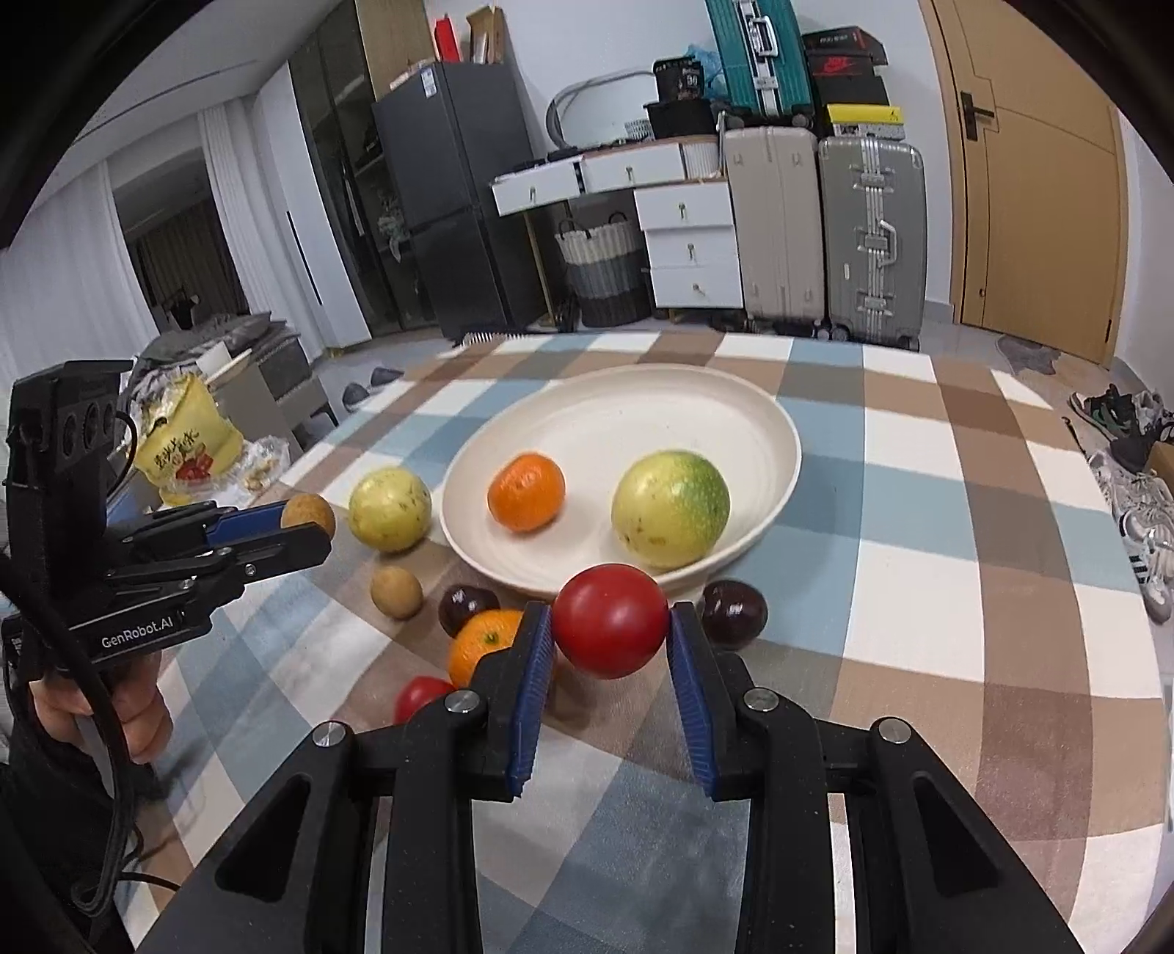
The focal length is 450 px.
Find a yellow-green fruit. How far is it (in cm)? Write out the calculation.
Pixel: (670, 505)
Edge pixels: (629, 549), (713, 465)
Apparent size = √((713 − 629)² + (549 − 465)²) = 119 px
Real size ≈ 4.9 cm
Depth = focal length × real size ÷ apparent size = 450 × 4.9 ÷ 119 = 18.5 cm
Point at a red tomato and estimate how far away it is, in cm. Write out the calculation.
Pixel: (609, 617)
Edge pixels: (569, 660), (651, 578)
Apparent size = √((651 − 569)² + (660 − 578)²) = 116 px
Real size ≈ 3.1 cm
Depth = focal length × real size ÷ apparent size = 450 × 3.1 ÷ 116 = 12.0 cm
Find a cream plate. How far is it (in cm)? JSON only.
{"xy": [596, 422], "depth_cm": 31.0}
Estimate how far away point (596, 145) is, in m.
1.321
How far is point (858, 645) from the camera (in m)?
0.154
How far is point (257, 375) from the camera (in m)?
0.994
